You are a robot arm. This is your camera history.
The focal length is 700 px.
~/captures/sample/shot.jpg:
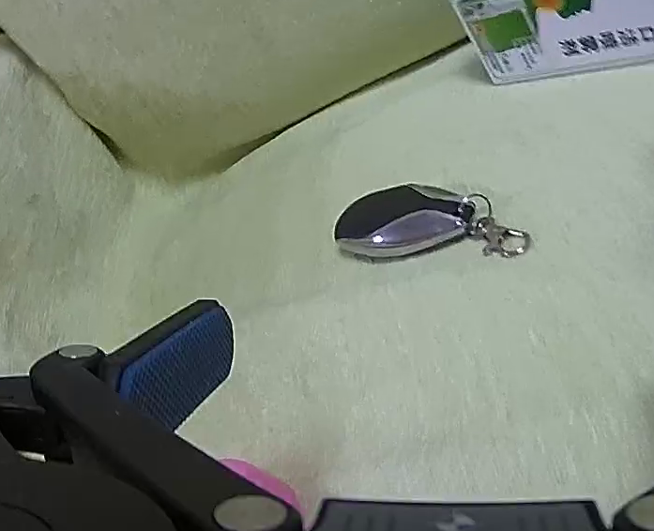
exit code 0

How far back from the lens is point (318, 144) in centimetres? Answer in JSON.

{"result_cm": 41.8}

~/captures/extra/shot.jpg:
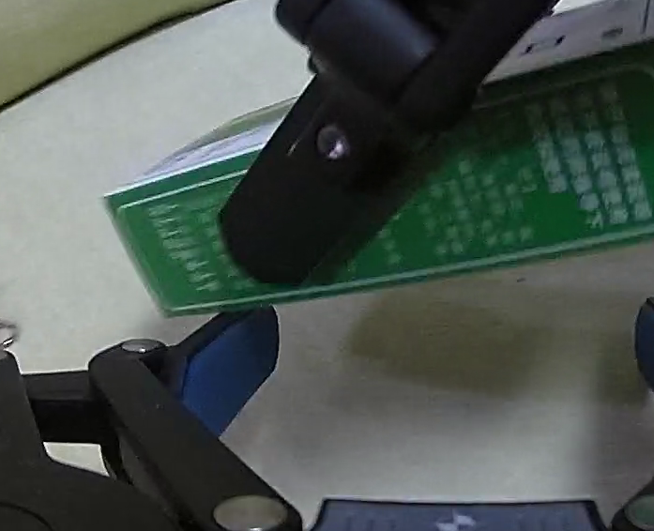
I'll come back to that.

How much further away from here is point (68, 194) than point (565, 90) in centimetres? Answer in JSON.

{"result_cm": 19.6}

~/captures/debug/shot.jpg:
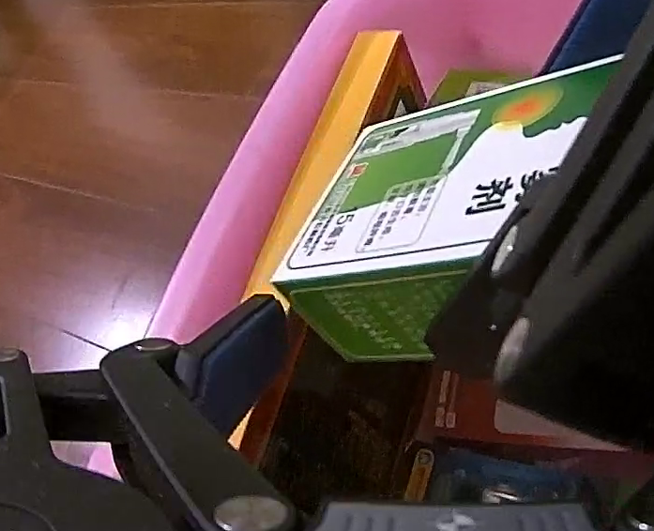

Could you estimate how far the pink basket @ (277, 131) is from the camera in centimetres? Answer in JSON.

{"result_cm": 19.8}

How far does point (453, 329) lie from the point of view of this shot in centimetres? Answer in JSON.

{"result_cm": 10.5}

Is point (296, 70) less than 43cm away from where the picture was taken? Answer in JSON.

{"result": true}

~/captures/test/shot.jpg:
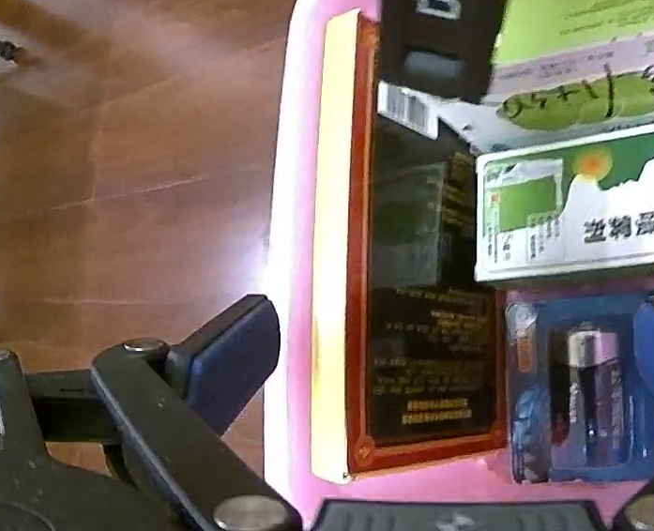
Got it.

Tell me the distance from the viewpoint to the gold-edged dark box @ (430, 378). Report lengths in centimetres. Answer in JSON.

{"result_cm": 25.4}

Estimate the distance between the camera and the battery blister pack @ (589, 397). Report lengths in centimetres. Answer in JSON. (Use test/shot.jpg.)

{"result_cm": 25.2}

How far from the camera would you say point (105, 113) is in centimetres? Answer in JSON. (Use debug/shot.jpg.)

{"result_cm": 77.4}

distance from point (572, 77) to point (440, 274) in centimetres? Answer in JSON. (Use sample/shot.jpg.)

{"result_cm": 12.9}

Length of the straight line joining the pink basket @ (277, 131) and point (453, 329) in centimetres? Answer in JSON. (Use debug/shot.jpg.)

{"result_cm": 11.0}

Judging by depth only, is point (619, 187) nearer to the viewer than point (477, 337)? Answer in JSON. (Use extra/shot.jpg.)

{"result": true}

